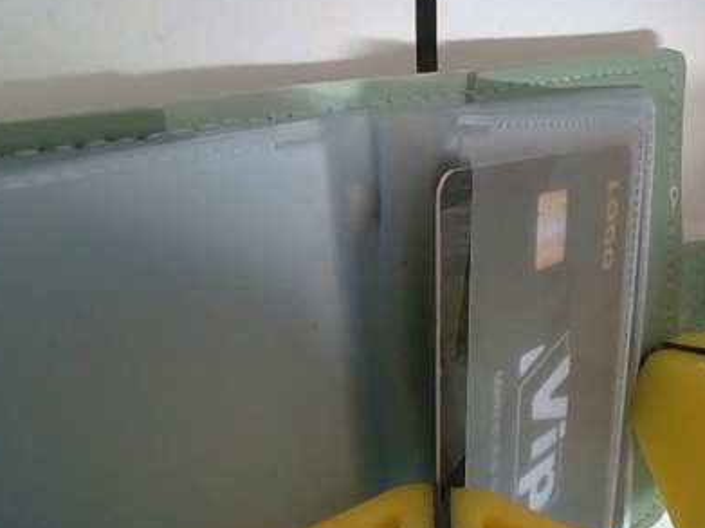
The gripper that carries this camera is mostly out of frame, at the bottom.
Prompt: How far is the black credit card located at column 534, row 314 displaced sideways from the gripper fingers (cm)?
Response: 1.4 centimetres right

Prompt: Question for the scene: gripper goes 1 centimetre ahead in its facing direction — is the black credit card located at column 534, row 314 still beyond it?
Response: Yes

